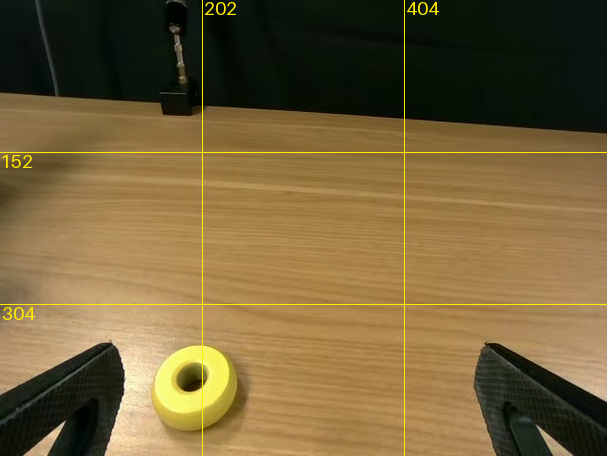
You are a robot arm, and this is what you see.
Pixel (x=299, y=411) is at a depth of 22.2 cm.
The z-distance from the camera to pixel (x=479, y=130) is 56.8 cm.
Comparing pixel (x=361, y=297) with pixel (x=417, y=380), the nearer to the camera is pixel (x=417, y=380).
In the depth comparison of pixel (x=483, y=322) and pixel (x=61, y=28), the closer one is pixel (x=483, y=322).
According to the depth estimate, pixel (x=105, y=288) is 29.2 cm from the camera.
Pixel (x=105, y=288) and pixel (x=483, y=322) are 29.6 cm apart.
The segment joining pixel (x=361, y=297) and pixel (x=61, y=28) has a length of 75.5 cm.
